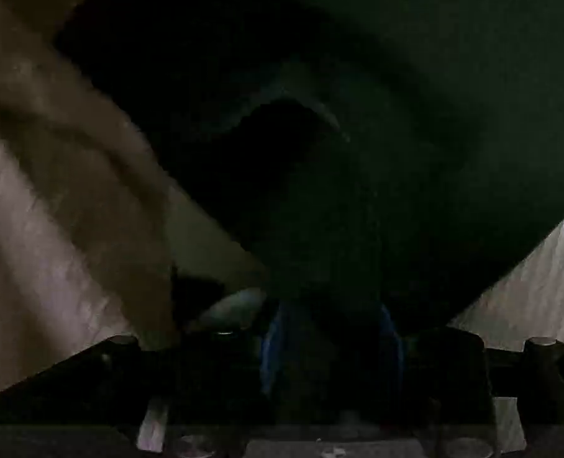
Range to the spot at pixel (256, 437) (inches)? 2.4
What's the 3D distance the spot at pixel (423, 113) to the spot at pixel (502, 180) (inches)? 1.3
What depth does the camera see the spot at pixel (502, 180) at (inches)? 5.2
